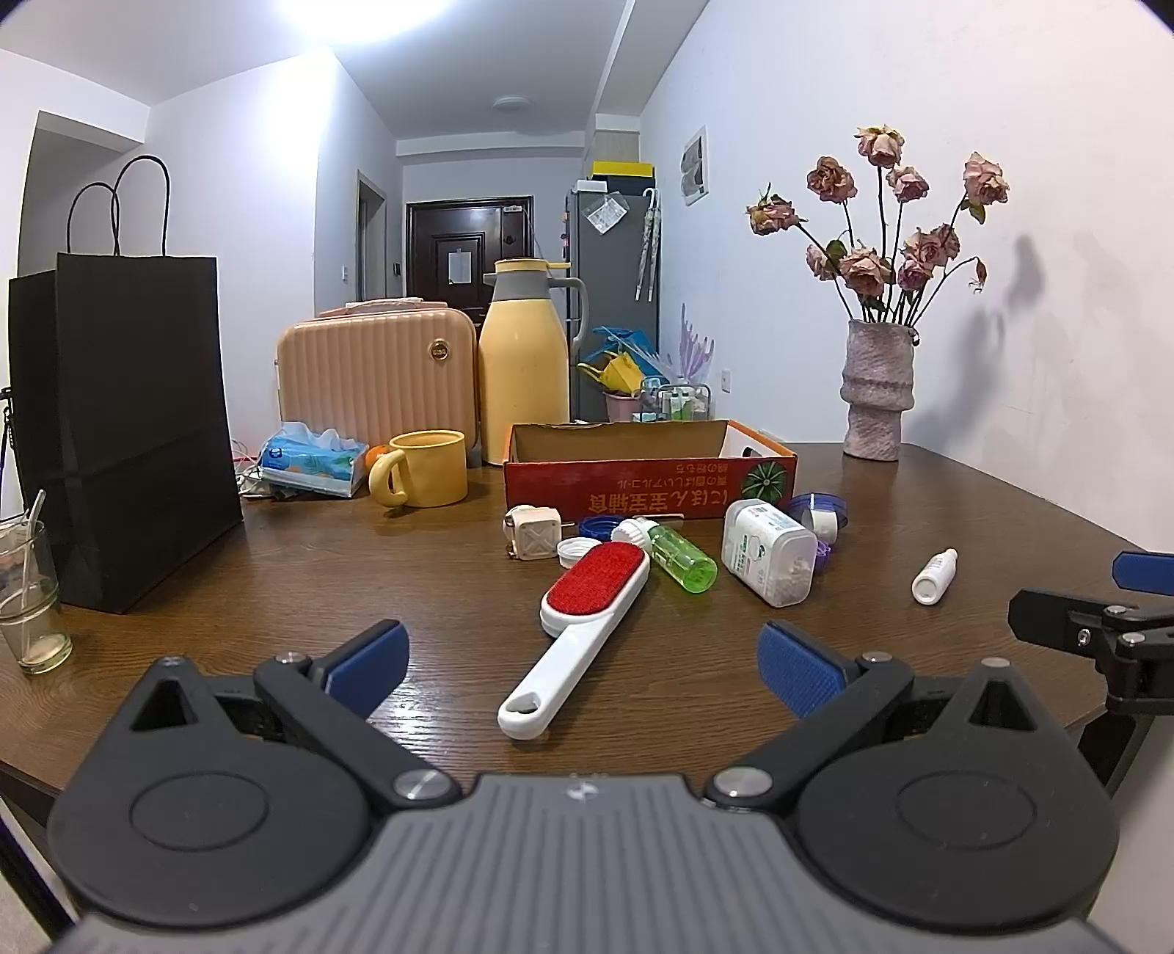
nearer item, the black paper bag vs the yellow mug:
The black paper bag
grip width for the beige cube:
5.4 cm
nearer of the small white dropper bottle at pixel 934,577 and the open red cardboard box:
The small white dropper bottle
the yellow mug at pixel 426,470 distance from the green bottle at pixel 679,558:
33.4 cm
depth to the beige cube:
50.1 cm
